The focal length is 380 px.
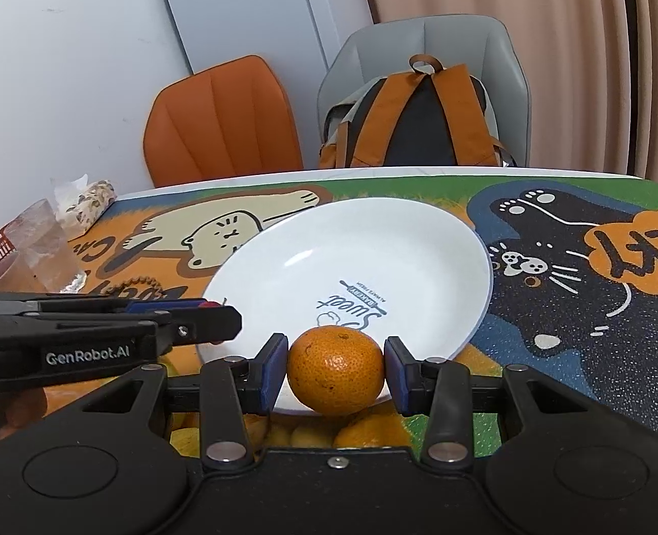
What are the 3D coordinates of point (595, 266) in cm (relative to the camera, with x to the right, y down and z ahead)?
(20.7, 0.2, 24.1)

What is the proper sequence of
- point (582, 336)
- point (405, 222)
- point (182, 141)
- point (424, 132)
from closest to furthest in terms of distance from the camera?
point (582, 336) → point (405, 222) → point (424, 132) → point (182, 141)

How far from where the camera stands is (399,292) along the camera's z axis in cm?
27.3

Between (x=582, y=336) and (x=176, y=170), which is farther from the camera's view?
(x=176, y=170)

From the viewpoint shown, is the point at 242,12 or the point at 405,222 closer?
the point at 405,222

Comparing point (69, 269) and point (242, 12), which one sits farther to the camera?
point (242, 12)

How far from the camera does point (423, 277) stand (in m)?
0.271

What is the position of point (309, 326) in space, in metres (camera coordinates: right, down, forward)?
(-0.014, 0.043, 0.272)

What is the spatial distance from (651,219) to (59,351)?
16.77 inches

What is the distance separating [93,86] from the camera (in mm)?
824

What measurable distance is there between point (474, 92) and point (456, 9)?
82.6 cm

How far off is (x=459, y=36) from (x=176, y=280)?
69.1 cm

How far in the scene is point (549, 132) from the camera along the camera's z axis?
47.60 inches

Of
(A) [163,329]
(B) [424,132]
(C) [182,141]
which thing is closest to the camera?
(A) [163,329]

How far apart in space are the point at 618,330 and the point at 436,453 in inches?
8.66

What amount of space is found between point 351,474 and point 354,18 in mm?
1279

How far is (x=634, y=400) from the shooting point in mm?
155

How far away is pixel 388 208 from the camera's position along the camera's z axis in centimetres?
31.1

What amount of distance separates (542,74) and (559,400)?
56.76 inches

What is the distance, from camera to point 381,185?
425 mm

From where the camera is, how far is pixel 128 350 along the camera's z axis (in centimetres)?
12.2

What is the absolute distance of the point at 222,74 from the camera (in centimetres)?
100.6

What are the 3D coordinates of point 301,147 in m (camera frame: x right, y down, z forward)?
(-0.081, -0.350, 1.069)
